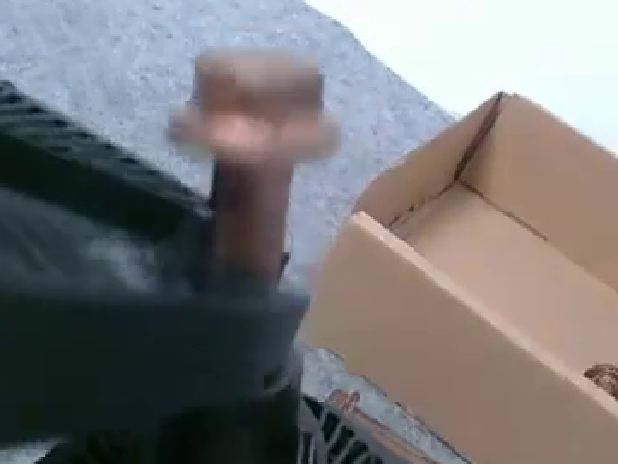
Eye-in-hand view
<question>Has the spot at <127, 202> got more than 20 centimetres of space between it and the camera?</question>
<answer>nope</answer>
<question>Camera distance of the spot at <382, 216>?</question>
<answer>about 0.381 metres</answer>
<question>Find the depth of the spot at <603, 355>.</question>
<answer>about 0.406 metres</answer>
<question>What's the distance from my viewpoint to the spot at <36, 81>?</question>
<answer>about 0.402 metres</answer>
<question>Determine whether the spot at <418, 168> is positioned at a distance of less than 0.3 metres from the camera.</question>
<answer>nope</answer>
